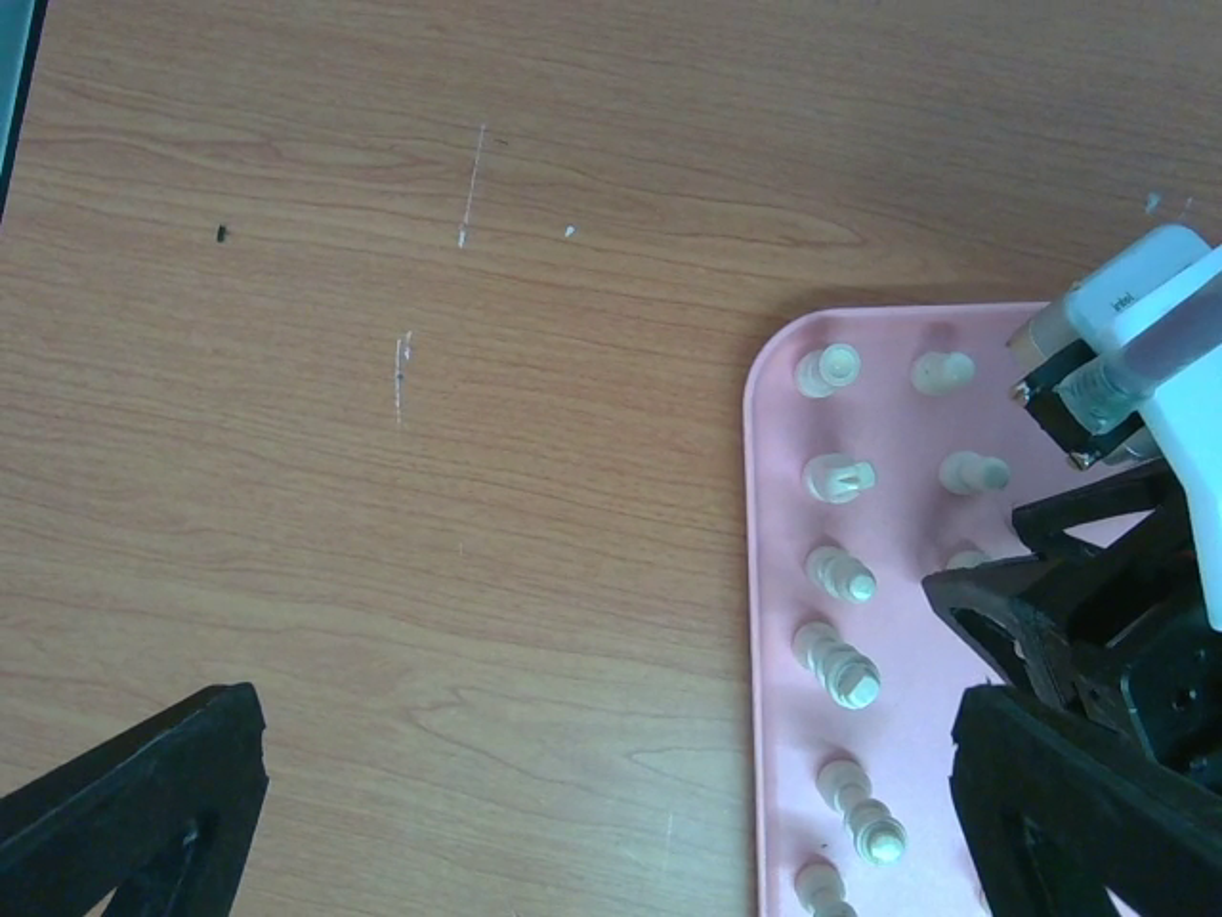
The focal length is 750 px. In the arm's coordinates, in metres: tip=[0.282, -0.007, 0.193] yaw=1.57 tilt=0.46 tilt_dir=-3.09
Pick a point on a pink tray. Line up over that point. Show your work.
Pink tray: pixel (905, 524)
Going straight down, the gripper lands at: (622, 567)
Gap right in the image: about 0.103 m
Gap up in the image: about 0.016 m
Image right, in the arm's axes = (cos(yaw), sin(yaw)) = (cos(1.57), sin(1.57)) = (0.001, 1.000)
Image up, in the arm's axes = (-sin(yaw), cos(yaw)) = (-1.000, 0.001)
Move = gap right * image right + gap up * image up = 0.103 * (0.001, 1.000) + 0.016 * (-1.000, 0.001) = (-0.016, 0.103) m
Target = tip + move = (0.282, -0.007) + (-0.016, 0.103) = (0.266, 0.096) m
Length of the move = sqrt((-0.016)^2 + 0.103^2) = 0.104 m
Lined up already (within 0.02 m)? 0.104 >= 0.02, so no
